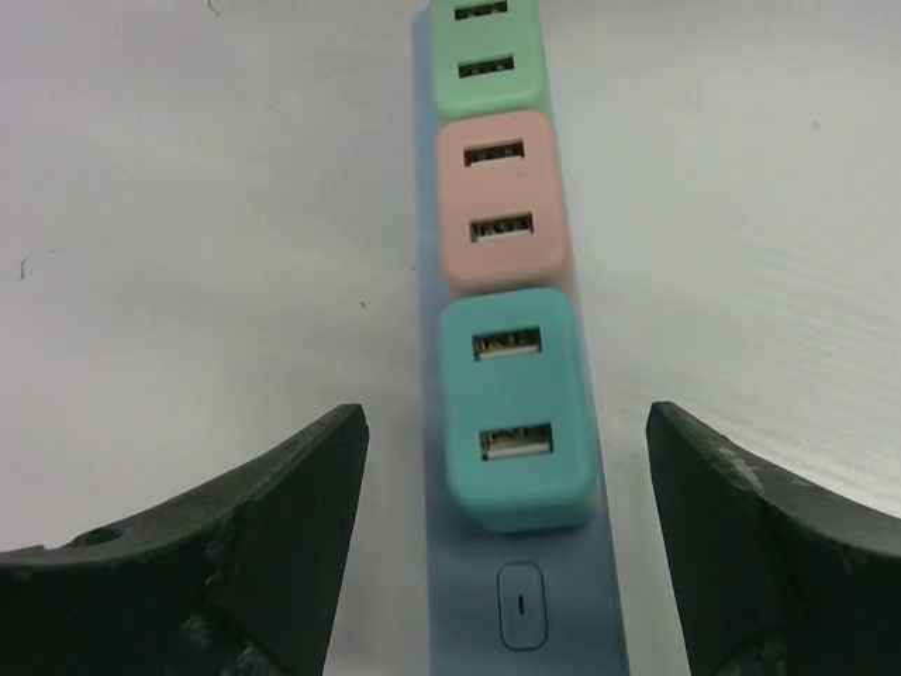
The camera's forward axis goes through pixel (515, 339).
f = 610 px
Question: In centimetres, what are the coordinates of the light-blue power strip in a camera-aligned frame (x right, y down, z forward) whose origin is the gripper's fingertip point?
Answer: (0.4, 3.6, -1.5)

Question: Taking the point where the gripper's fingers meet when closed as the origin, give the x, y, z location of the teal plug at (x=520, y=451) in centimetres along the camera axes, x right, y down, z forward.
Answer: (0.3, 0.0, -4.6)

